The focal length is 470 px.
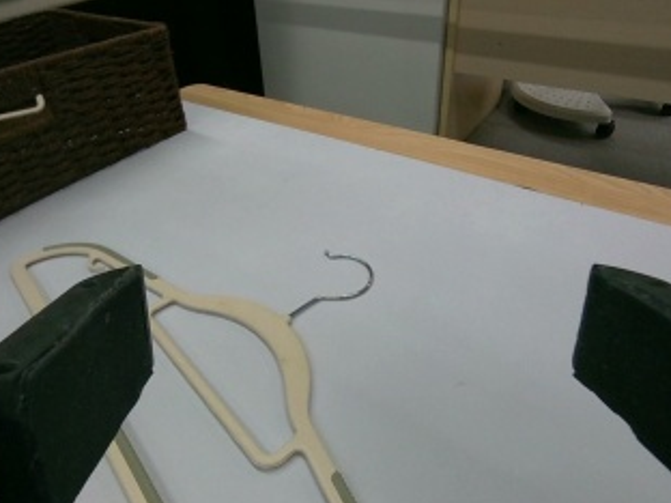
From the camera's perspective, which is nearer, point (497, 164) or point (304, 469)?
point (304, 469)

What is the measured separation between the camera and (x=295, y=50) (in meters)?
1.687

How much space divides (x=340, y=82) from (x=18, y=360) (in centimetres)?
171.9

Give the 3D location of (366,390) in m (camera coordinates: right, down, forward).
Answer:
(0.018, 0.080, 0.269)

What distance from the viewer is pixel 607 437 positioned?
0.240 meters

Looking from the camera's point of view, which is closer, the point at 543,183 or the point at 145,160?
the point at 543,183

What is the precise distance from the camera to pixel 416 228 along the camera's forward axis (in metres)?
0.384

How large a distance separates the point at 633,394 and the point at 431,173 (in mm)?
383

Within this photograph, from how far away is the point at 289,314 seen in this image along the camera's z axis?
0.316 m

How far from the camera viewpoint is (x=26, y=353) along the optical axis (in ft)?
0.197

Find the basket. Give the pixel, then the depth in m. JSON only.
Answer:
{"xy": [26, 177], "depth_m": 0.429}

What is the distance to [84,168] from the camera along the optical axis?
1.552 ft

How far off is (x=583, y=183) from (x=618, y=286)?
424 mm

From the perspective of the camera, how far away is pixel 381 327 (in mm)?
305

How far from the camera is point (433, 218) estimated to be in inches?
15.53

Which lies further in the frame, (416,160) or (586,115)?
(586,115)

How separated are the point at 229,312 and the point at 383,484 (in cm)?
15.1

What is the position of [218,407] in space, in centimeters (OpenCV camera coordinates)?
(-6.7, 8.8, 26.2)
